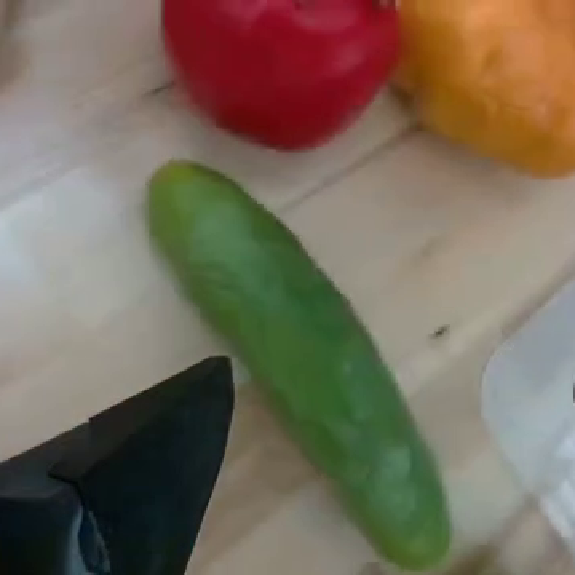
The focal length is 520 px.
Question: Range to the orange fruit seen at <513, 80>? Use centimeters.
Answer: It's 16.7 centimeters away.

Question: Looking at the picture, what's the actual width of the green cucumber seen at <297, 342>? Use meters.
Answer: 0.037 meters wide.

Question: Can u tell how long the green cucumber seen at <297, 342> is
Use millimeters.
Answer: around 159 millimeters

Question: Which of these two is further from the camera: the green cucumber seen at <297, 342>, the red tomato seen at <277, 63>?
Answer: The green cucumber, it's more distant.

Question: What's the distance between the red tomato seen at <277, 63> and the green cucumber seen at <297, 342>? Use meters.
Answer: Approximately 0.077 meters.

